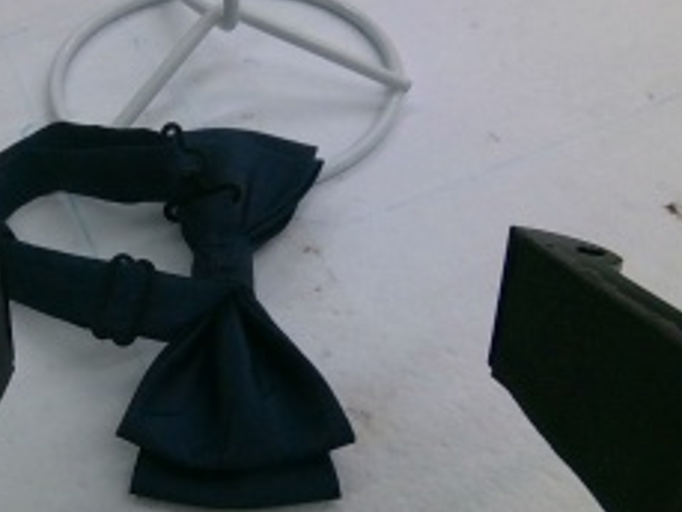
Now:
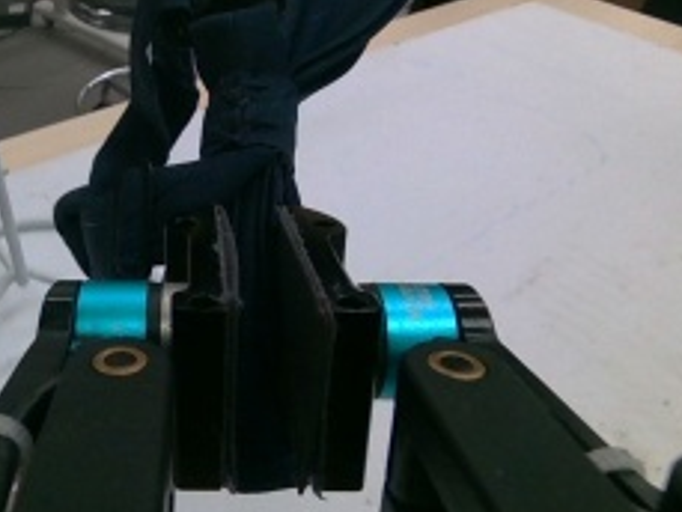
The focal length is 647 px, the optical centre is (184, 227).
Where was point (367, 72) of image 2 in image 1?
out of view
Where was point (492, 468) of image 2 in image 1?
on the gripper
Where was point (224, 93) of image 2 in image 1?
moved
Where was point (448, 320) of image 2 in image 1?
on the gripper
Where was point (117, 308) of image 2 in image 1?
moved
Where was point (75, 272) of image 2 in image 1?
[280, 37]
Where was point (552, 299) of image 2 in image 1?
out of view
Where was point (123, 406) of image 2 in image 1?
on the gripper
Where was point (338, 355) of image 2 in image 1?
on the gripper
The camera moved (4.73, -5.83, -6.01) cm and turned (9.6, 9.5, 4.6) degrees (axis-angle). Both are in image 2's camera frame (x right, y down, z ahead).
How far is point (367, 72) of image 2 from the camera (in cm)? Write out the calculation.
Match in image 1: out of view, so can't triangulate
Depth ≈ 51.7 cm
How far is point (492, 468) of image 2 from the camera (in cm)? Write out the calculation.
Match in image 1: it moves with the camera, so can't triangulate
Depth ≈ 5.5 cm
